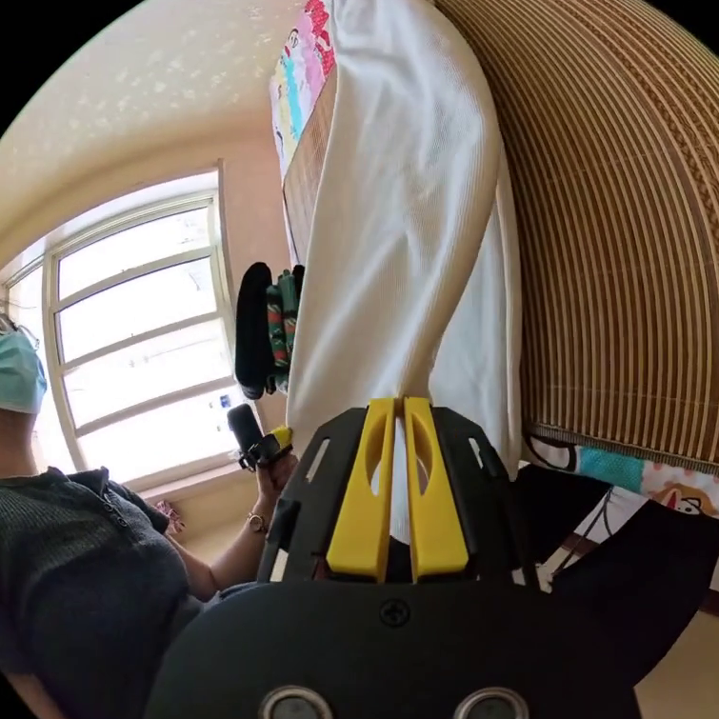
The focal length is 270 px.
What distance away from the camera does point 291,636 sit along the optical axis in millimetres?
33

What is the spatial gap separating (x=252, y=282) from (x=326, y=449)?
0.741 meters

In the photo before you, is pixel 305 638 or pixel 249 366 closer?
pixel 305 638

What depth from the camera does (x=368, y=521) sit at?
6.3 cm

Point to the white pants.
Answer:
(395, 179)

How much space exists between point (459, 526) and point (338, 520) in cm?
3.3

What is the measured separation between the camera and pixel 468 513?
0.199ft

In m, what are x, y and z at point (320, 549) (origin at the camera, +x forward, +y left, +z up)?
(0.056, 0.011, -0.047)

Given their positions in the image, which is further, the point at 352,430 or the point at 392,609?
the point at 352,430

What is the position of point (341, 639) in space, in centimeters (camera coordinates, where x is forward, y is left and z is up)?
(3.2, 0.6, -5.1)

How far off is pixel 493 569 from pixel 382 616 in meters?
0.029

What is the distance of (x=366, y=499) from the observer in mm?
69

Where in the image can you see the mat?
(680, 227)

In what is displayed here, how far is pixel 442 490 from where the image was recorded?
0.070 meters

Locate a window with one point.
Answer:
[137,330]

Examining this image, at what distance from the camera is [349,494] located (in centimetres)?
7.1

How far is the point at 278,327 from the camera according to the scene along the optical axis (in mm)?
733

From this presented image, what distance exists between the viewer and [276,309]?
0.729 meters

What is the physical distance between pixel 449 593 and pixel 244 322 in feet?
2.577
